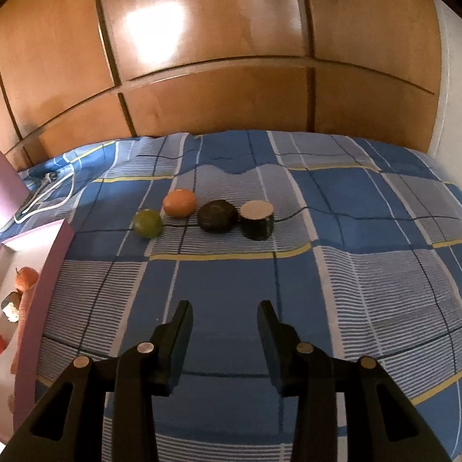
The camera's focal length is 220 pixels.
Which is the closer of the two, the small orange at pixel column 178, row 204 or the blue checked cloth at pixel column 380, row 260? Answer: The blue checked cloth is closer to the camera.
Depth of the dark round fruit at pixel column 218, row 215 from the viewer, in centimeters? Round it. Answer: Roughly 22 centimeters.
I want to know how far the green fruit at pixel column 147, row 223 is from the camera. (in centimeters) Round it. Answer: It's about 22 centimeters away.
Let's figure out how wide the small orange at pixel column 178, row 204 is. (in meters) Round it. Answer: Somewhere near 0.04 meters.
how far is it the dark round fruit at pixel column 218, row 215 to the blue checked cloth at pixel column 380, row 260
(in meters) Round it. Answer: About 0.17 meters.
